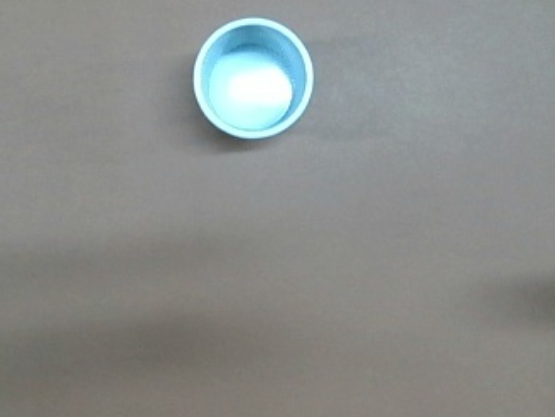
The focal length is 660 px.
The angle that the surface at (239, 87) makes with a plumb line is 87 degrees.
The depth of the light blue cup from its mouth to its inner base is 8.4cm.
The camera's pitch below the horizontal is 85 degrees.
